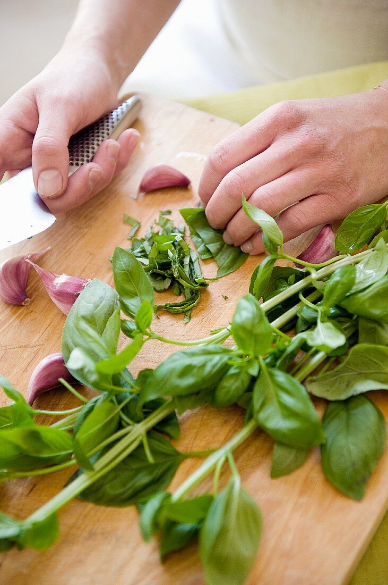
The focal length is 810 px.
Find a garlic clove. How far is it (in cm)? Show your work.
Location: (61, 287)
Edges: (26, 261), (76, 298)
Size in the image = √((76 − 26)² + (298 − 261)²) = 62 px
True size ≈ 3.8 cm
Depth = focal length × true size ÷ size in the image = 810 × 3.8 ÷ 62 = 49.6 cm
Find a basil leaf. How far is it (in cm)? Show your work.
Location: (136, 475)
Edges: (86, 501), (178, 451)
Size in the image = √((178 − 86)² + (501 − 451)²) = 105 px
True size ≈ 5.3 cm
Depth = focal length × true size ÷ size in the image = 810 × 5.3 ÷ 105 = 40.9 cm
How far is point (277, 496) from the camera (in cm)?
41.2
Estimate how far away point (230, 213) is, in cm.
50.8
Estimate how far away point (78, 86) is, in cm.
54.4
